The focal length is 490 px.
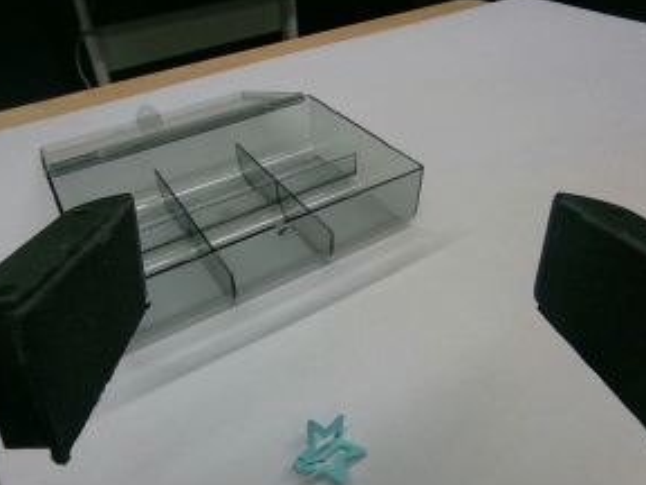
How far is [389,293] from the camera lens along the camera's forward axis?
26.4 centimetres

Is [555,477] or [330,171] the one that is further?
[330,171]

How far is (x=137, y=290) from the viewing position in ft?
0.303

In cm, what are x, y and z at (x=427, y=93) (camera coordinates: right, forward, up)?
(9.8, 46.2, 14.1)

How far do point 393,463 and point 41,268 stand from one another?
164 mm

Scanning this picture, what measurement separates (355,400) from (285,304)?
2.64 inches

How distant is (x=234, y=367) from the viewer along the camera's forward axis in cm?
23.0

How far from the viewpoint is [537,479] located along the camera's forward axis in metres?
0.186

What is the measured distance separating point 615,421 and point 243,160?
260 mm

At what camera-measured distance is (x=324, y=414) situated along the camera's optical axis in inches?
8.26

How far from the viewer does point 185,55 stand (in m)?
1.877

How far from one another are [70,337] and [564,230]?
8.9 cm

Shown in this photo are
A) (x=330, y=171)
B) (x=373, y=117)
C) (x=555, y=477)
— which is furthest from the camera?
(x=373, y=117)

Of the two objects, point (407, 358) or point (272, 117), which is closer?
point (407, 358)

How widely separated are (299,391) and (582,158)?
280mm

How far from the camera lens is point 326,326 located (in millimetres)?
247

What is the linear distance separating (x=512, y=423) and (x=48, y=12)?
201.7 cm

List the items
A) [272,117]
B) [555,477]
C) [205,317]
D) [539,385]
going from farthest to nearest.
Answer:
1. [272,117]
2. [205,317]
3. [539,385]
4. [555,477]

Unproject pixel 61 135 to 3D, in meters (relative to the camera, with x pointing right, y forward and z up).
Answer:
(-0.230, 0.420, 0.094)

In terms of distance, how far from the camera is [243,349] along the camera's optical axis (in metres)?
0.237

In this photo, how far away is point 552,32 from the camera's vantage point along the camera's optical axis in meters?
0.585

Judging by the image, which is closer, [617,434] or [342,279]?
[617,434]

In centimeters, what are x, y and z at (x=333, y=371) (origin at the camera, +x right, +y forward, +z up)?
(0.5, 22.6, -6.0)
